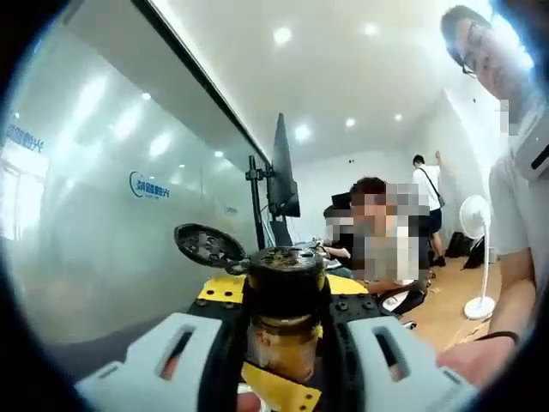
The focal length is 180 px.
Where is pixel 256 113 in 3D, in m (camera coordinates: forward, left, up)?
(1.914, 0.257, 0.969)

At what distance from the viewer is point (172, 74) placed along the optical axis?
811mm

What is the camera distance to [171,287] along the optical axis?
2.092 feet

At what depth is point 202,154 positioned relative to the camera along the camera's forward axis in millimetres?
1142

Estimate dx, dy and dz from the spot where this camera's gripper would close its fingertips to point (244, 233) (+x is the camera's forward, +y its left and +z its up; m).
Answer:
(1.530, 0.319, -0.274)

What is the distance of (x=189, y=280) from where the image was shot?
775 mm

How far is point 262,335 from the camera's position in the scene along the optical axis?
0.080m

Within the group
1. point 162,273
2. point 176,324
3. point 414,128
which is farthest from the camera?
point 414,128

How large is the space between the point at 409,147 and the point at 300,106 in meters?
2.595

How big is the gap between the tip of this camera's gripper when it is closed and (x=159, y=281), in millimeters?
741

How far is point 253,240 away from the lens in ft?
6.013

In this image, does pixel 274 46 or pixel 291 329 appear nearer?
pixel 291 329

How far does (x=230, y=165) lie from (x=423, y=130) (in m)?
3.290

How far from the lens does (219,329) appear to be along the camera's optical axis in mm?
53

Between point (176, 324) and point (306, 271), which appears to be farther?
point (306, 271)

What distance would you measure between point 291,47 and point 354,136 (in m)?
1.997

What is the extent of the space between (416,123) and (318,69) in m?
2.193

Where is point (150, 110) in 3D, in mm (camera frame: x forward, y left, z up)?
(643, 631, 431)

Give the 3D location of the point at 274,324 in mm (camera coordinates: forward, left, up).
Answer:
(75, 3, -63)

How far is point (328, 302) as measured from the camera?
0.074 m

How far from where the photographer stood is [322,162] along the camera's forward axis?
11.631 feet

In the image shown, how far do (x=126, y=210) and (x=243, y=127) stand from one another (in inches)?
72.21

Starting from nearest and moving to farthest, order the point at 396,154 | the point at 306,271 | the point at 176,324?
the point at 176,324, the point at 306,271, the point at 396,154

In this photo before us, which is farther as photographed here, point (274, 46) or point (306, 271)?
point (274, 46)

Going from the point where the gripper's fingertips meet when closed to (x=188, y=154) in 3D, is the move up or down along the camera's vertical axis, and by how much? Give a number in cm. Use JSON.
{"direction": "up", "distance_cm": 30.9}

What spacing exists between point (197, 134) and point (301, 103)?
4.142 feet

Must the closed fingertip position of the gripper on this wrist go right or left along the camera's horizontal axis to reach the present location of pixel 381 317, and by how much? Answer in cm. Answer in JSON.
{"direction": "right", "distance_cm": 4.7}
